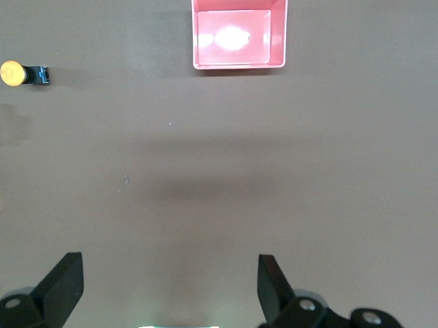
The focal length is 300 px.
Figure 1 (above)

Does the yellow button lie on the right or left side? Left.
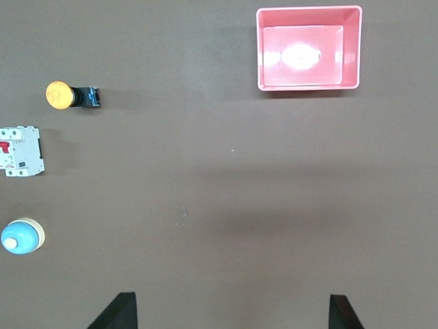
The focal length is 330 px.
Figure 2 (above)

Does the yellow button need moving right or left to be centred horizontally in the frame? Right.
